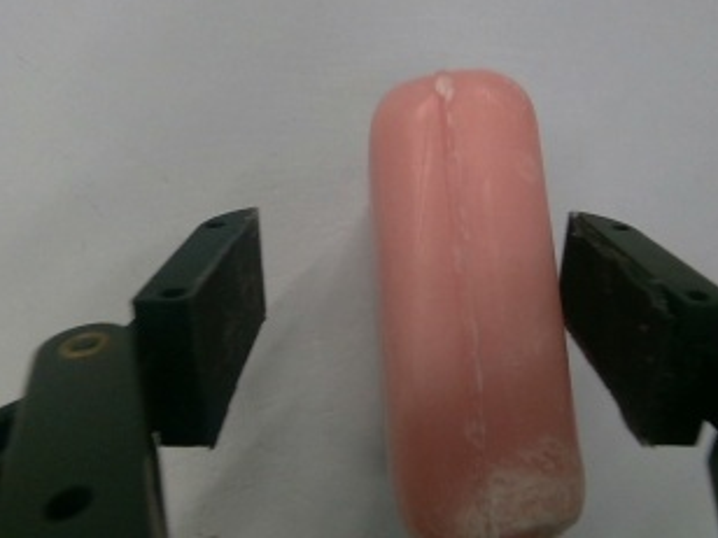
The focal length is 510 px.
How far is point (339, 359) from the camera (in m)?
0.13
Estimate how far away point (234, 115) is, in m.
0.14
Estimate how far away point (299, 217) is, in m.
0.13
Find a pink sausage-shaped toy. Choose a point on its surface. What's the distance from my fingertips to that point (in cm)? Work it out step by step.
Where the fingertips would meet: pixel (402, 236), depth ≈ 10.8 cm
Pink sausage-shaped toy: pixel (481, 425), depth ≈ 7.4 cm
Forward = object depth − fingertip depth = 7.4 − 10.8 = -3.4 cm
Right of the fingertips ≈ 1.0 cm
Down from the fingertips ≈ 2.9 cm
Straight-line distance = √(forward² + right² + down²) = √((-3.4)² + 1.0² + 2.9²) = 4.6 cm
